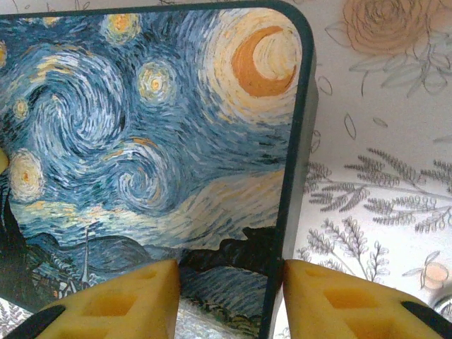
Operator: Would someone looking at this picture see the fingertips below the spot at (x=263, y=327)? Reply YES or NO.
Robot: NO.
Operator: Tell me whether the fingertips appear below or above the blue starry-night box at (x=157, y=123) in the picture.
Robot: Below.
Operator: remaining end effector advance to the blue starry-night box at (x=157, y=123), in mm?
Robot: 20mm.
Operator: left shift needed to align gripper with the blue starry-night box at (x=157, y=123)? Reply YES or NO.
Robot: YES.
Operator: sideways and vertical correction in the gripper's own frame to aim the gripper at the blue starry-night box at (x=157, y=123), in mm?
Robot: 24mm to the left, 47mm up.
